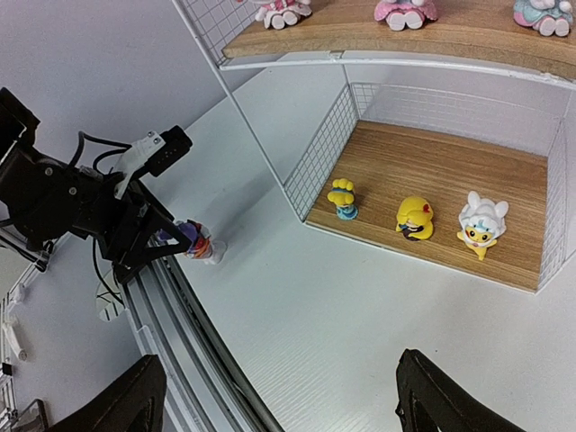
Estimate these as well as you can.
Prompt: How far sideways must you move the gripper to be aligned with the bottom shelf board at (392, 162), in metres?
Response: I'd say 0.152 metres right.

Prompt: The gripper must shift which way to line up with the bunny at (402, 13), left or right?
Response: From what I can see, right.

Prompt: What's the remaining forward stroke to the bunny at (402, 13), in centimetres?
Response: The bunny at (402, 13) is 10.4 centimetres ahead.

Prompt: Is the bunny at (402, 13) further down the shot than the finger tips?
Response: No.

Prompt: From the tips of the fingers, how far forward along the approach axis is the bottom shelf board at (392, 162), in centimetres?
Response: About 31.9 centimetres, forward only.

